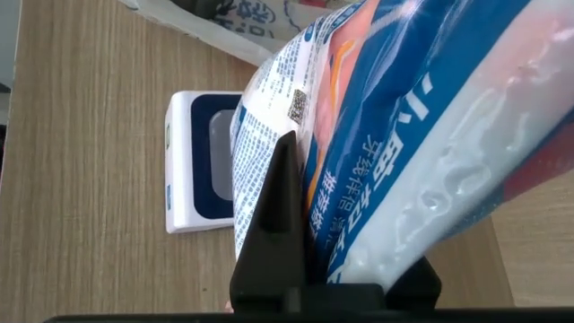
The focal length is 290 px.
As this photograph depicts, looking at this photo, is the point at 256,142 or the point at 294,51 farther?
the point at 256,142

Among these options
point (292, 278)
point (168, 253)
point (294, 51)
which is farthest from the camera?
point (168, 253)

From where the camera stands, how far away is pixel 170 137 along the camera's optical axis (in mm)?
203

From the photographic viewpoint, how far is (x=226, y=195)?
188mm

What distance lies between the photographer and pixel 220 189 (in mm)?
187

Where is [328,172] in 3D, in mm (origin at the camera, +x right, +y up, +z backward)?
(10, -3, -70)

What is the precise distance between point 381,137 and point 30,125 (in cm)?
25.0

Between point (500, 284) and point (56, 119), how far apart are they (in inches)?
19.66

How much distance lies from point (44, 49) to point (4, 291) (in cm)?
17.2

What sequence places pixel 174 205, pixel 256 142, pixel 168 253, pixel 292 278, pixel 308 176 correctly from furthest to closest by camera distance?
pixel 168 253 > pixel 174 205 > pixel 256 142 > pixel 308 176 > pixel 292 278

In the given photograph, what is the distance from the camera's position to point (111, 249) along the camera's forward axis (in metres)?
0.206

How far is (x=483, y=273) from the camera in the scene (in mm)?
356

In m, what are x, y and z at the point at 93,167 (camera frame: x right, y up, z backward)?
(-0.143, -0.006, -0.215)

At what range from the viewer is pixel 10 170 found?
0.643 ft

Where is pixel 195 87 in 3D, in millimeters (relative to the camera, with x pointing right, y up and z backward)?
(-82, 64, -263)

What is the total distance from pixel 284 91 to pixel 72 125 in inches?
7.36

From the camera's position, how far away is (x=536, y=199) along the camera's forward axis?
1.083 feet

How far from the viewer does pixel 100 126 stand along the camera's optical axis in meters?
0.225

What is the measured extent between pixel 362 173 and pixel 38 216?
0.229 m

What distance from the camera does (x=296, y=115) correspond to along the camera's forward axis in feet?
0.357

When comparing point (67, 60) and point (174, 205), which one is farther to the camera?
point (67, 60)

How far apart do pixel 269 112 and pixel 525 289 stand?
40.0cm

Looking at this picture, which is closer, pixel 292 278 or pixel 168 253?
pixel 292 278
